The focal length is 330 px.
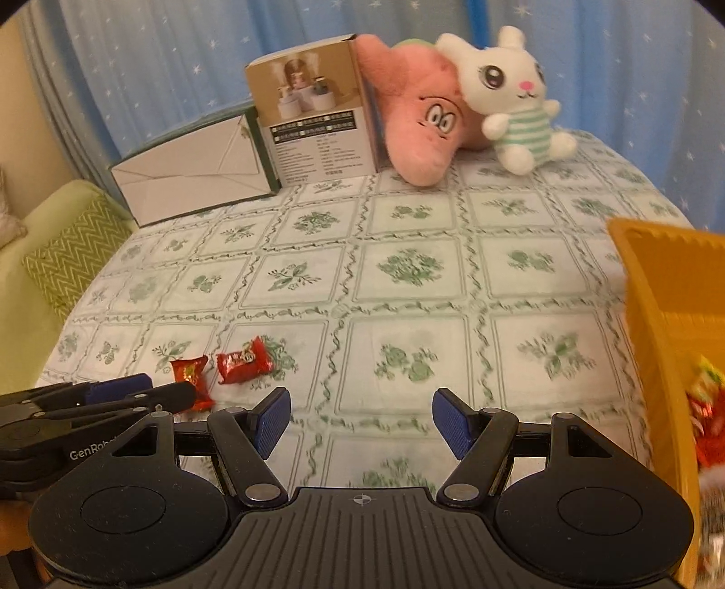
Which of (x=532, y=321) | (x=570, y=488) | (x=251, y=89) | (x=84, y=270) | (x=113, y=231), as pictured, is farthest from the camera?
(x=113, y=231)

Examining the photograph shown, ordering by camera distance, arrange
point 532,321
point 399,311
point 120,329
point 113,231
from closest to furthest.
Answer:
point 532,321 → point 399,311 → point 120,329 → point 113,231

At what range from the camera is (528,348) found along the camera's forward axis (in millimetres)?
198

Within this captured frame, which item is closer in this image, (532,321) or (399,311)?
(532,321)

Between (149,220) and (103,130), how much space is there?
2.853 feet

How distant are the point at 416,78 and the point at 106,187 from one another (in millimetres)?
1297

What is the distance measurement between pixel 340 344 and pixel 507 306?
0.395 ft

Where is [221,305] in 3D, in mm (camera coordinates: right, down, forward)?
(-126, -8, 287)

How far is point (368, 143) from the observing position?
0.379 meters

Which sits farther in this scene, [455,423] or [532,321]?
[532,321]

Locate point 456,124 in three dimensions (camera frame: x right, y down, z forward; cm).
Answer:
(11.4, -22.6, 35.1)

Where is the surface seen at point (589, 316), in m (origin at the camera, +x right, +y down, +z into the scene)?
(0.161, 0.002, 0.201)

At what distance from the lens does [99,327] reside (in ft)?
1.024

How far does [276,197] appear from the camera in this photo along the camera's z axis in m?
0.416

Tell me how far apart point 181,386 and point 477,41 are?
1.999ft

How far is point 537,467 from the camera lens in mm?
136

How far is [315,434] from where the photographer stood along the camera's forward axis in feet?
0.629

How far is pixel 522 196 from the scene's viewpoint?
312mm

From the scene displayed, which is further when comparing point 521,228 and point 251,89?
point 251,89

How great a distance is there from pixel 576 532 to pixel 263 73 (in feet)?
1.483

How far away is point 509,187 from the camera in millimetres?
327

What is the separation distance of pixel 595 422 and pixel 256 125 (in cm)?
44.8

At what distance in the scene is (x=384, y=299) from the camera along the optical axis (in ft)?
0.825
